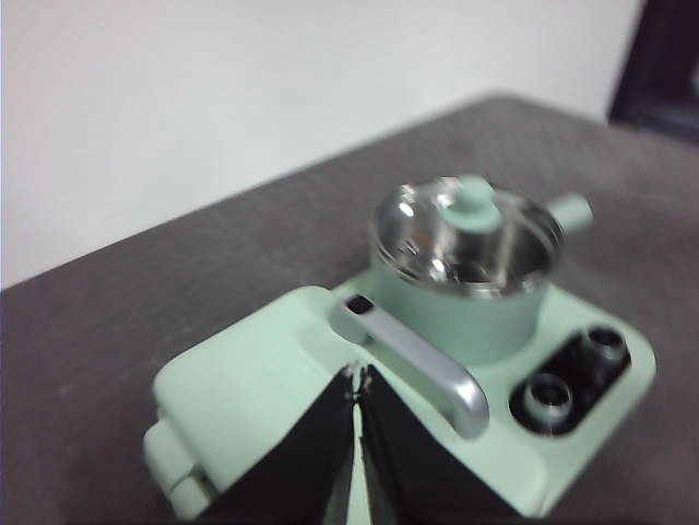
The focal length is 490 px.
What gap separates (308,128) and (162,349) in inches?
16.83

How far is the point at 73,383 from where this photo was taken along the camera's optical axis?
484mm

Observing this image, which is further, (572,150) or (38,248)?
(572,150)

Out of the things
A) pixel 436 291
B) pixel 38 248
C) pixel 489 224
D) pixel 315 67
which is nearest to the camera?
pixel 436 291

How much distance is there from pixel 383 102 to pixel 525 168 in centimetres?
26.9

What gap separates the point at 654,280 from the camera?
58.7cm

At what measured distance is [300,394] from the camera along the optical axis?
1.211ft

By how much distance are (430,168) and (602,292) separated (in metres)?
0.342

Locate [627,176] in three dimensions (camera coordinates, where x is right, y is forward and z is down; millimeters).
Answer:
(420, 778, -135)

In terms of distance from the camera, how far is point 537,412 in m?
0.368

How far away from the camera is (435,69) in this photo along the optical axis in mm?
922

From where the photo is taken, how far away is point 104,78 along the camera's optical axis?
1.852 feet

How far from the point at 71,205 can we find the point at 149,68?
188mm

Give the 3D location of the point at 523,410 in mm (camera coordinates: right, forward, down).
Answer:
(126, 377, 112)

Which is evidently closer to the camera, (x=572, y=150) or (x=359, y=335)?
(x=359, y=335)

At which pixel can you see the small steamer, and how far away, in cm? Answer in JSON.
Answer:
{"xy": [459, 311], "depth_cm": 37.3}

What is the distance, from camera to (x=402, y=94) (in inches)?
35.22

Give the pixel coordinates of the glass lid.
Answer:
(470, 220)

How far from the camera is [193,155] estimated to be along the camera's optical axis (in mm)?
679
